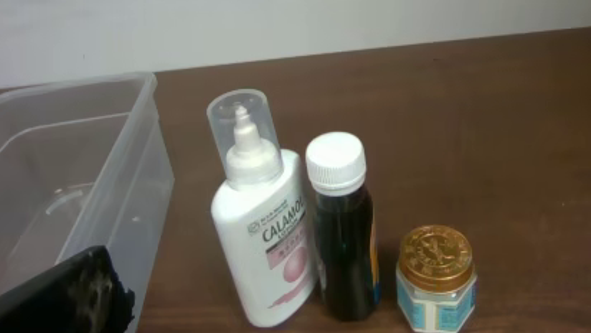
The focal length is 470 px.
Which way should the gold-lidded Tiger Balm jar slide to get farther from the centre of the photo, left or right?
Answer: right
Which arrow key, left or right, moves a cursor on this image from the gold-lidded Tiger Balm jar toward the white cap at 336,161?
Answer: left
